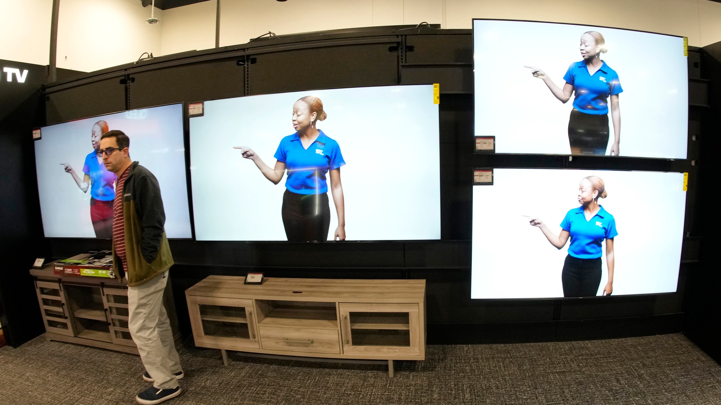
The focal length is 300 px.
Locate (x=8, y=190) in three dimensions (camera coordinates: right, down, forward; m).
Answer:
(-3.07, -0.10, 2.61)

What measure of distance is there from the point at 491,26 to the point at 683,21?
13.9 feet

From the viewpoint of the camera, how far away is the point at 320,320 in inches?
82.3

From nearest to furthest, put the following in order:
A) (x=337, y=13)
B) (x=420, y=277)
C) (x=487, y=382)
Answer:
(x=487, y=382) < (x=420, y=277) < (x=337, y=13)

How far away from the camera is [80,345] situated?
2.56m

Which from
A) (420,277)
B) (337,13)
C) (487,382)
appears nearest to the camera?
(487,382)

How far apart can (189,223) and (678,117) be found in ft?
12.1

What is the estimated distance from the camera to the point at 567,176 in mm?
2012

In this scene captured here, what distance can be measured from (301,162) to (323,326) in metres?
1.14

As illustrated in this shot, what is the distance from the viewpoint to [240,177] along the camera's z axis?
2254 mm

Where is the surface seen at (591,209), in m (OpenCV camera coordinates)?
(1.58, 0.05, 2.05)

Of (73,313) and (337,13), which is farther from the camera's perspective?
(337,13)

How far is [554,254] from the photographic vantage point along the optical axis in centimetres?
208

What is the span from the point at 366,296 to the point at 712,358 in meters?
2.49

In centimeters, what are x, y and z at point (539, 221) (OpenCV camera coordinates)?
(122, 13, 205)

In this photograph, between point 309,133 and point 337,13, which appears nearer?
point 309,133

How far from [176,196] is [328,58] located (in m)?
1.63

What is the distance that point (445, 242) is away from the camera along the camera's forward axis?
225cm

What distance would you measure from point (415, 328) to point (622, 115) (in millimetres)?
1999

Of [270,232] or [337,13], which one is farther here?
[337,13]

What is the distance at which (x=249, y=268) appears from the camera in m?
2.47

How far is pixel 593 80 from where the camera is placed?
2010mm

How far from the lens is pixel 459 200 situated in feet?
7.33
